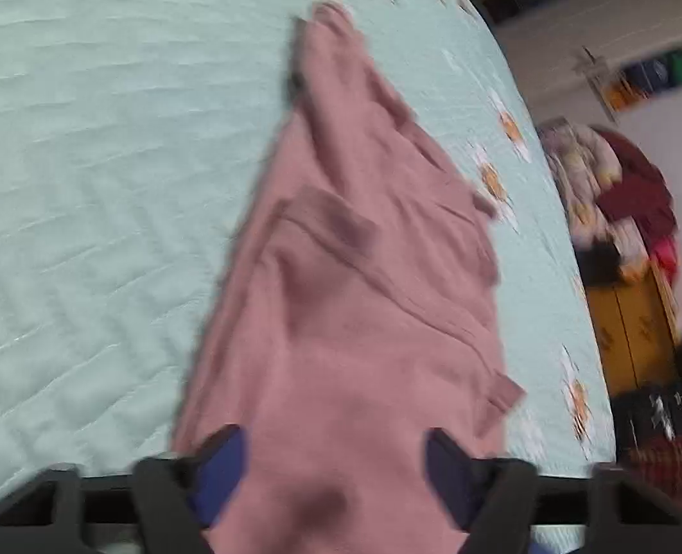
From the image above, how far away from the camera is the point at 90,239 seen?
0.15 meters

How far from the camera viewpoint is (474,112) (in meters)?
0.75

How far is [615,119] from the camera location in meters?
2.25

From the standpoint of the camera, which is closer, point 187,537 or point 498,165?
point 187,537

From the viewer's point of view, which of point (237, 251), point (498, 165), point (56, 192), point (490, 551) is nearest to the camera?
point (490, 551)

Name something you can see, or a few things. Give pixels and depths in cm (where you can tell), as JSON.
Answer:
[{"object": "yellow cabinet", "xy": [632, 323], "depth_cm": 137.4}, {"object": "pink garment", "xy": [363, 271]}, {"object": "mint green quilted bedspread", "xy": [22, 143], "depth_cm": 13.4}]

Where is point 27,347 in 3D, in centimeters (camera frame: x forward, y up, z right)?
(11.7, -1.9, -9.1)

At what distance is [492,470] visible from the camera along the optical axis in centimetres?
9.6

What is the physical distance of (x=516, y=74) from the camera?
258.3 centimetres

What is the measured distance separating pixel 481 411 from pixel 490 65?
1.14m

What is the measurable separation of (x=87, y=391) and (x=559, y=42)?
122.92 inches

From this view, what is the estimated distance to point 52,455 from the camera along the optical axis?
0.364ft

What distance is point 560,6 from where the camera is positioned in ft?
8.63

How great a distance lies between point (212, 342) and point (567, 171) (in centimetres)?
173.5

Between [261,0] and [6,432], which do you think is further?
[261,0]

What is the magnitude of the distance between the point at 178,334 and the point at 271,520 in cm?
7.3

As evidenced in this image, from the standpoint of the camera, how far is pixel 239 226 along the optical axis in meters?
0.21

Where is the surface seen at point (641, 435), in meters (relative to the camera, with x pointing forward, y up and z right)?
(0.953, -0.369, 0.738)
